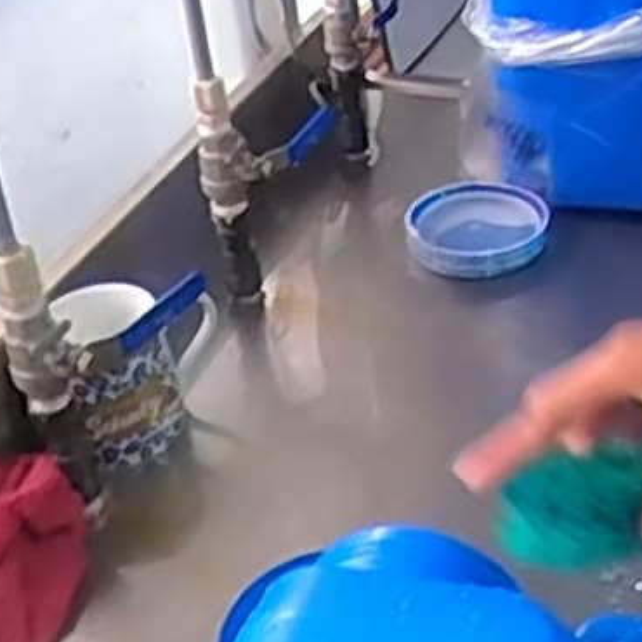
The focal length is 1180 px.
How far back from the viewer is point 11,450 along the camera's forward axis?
0.820m

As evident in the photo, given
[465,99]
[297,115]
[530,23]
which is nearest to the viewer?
[530,23]

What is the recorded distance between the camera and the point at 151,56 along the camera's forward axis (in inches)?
42.12

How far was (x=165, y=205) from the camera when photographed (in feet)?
3.070

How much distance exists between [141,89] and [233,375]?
27.5 cm

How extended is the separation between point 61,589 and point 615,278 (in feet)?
1.679

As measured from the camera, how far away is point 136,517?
85.3 centimetres

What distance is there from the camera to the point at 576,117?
96.0cm

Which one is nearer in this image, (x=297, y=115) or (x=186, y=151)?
(x=186, y=151)

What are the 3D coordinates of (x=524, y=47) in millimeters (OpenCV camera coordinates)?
(167, -224, 948)

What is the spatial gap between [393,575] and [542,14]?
1.854ft

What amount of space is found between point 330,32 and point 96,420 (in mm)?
459

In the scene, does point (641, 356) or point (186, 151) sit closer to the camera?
point (641, 356)

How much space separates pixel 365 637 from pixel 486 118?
2.100 ft

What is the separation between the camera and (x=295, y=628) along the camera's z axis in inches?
19.39

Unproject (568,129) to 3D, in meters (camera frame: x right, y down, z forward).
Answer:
(0.207, -0.161, 0.970)

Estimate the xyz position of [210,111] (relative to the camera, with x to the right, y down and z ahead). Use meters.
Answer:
(-0.082, -0.157, 0.891)

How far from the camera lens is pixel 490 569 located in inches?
21.57

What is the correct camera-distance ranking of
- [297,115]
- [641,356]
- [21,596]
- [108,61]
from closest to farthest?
[641,356]
[21,596]
[108,61]
[297,115]

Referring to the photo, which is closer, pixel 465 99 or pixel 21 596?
pixel 21 596

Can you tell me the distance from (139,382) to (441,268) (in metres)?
0.295

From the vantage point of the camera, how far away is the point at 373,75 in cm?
132.2

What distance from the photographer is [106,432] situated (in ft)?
2.728
